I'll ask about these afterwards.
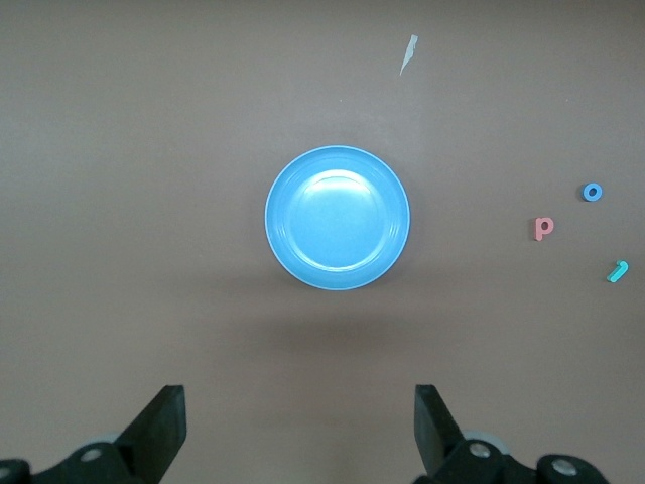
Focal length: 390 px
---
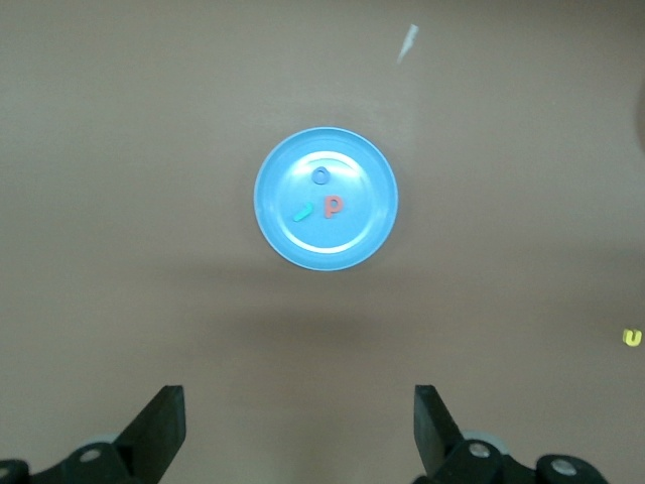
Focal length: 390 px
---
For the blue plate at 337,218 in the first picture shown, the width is 19.7cm.
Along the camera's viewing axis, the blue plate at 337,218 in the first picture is 54.8cm out.
